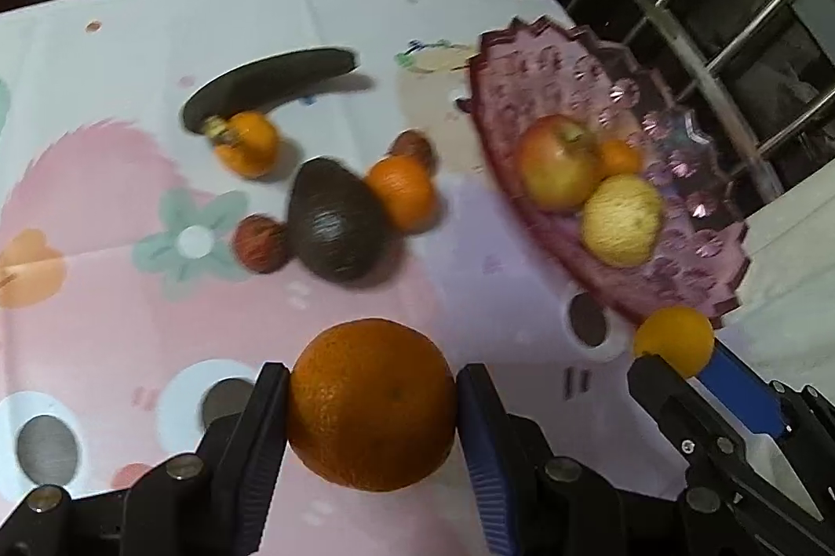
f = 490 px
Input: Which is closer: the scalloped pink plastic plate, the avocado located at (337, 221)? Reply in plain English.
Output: Between the scalloped pink plastic plate and the avocado located at (337, 221), the one that comes first in depth is the avocado.
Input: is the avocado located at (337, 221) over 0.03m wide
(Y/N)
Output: Y.
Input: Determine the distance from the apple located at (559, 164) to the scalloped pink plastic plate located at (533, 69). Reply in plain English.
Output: distance from the apple located at (559, 164) to the scalloped pink plastic plate located at (533, 69) is roughly 0.112m
